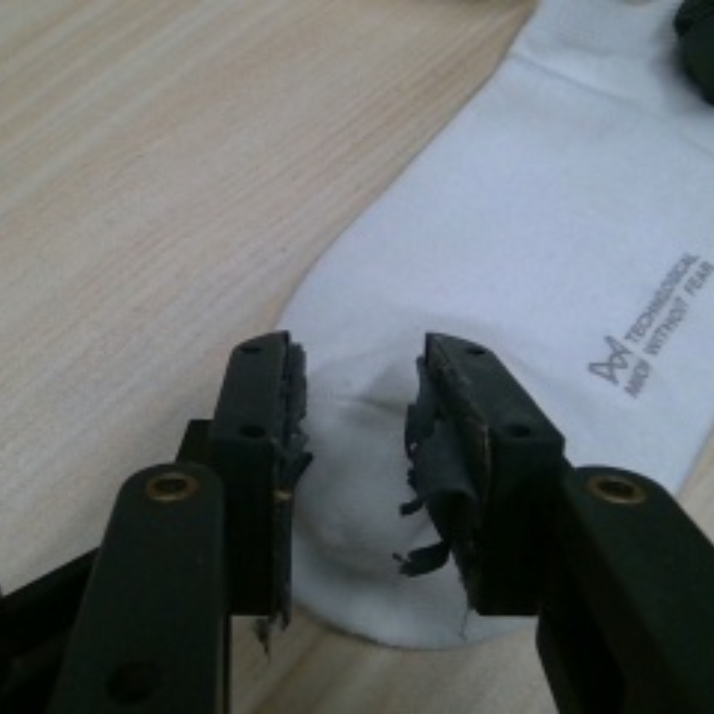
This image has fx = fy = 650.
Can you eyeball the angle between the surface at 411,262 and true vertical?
90 deg
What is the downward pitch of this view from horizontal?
64 deg
